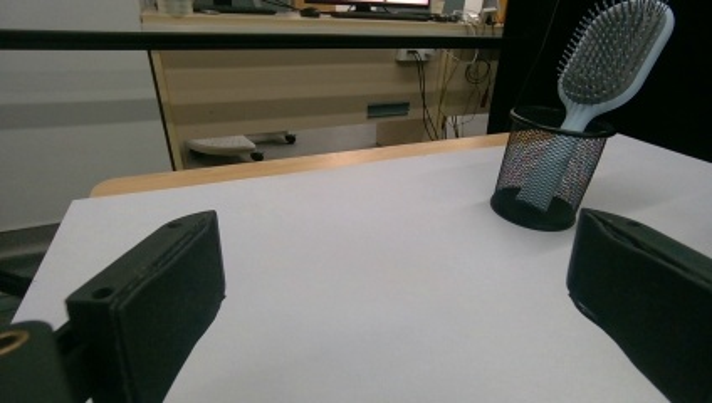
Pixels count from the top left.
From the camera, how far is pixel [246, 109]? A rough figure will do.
140 cm
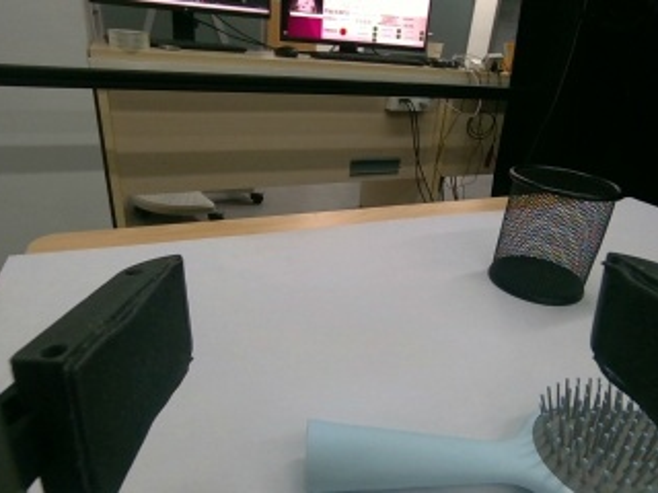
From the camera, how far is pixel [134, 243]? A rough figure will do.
47 cm
